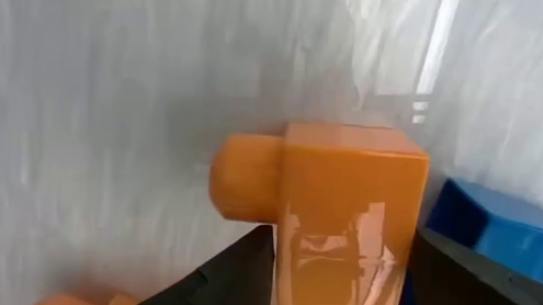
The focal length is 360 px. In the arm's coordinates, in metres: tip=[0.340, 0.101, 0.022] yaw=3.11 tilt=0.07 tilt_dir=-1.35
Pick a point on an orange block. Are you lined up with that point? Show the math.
Orange block: at (347, 243)
Spot straight below the gripper: (340, 247)
Offset right in the picture ≈ 0.001 m
Offset up in the picture ≈ 0.007 m
Picture right, in the arm's axes = (cos(yaw), sin(yaw)) = (cos(3.11), sin(3.11)) = (-1.000, 0.032)
Picture up, in the arm's axes = (-sin(yaw), cos(yaw)) = (-0.032, -1.000)
Move = offset right · picture right + offset up · picture up = 0.001 · (-1.000, 0.032) + 0.007 · (-0.032, -1.000) = (-0.001, -0.007) m
Target = tip + move = (0.340, 0.101) + (-0.001, -0.007) = (0.339, 0.094) m
Length of the move = √((-0.001)² + (-0.007)²) = 0.007 m
Lined up (within 0.02 m)? 0.007 < 0.02, so yes
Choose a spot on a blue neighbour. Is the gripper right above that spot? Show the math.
Blue neighbour: at (517, 253)
Spot straight below the gripper: (340, 247)
Offset right in the picture ≈ 0.051 m
Offset up in the picture ≈ 0.001 m
Picture right, in the arm's axes = (cos(yaw), sin(yaw)) = (cos(3.11), sin(3.11)) = (-1.000, 0.032)
Picture up, in the arm's axes = (-sin(yaw), cos(yaw)) = (-0.032, -1.000)
Move = offset right · picture right + offset up · picture up = 0.051 · (-1.000, 0.032) + 0.001 · (-0.032, -1.000) = (-0.051, 0.001) m
Target = tip + move = (0.340, 0.101) + (-0.051, 0.001) = (0.289, 0.102) m
Length of the move = √((-0.051)² + 0.001²) = 0.051 m
Lined up (within 0.02 m)? 0.051 ≥ 0.02, so no
